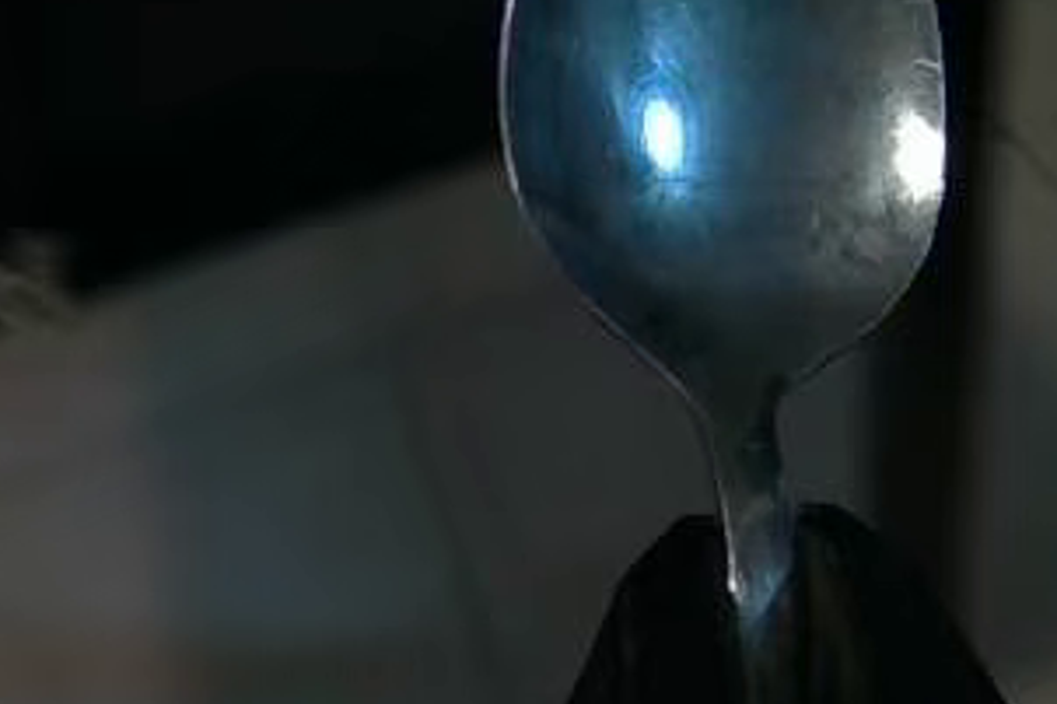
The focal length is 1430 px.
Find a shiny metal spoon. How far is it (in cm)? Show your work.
Location: (722, 61)
Opposite edges: (512, 176), (943, 176)
Apparent size = 943 - 512 = 431 px
Real size ≈ 3.7 cm
Depth = focal length × real size / apparent size = 1430 × 3.7 / 431 = 12.3 cm
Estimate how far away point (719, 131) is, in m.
0.118
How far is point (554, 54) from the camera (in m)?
0.122
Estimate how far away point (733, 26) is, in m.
0.117
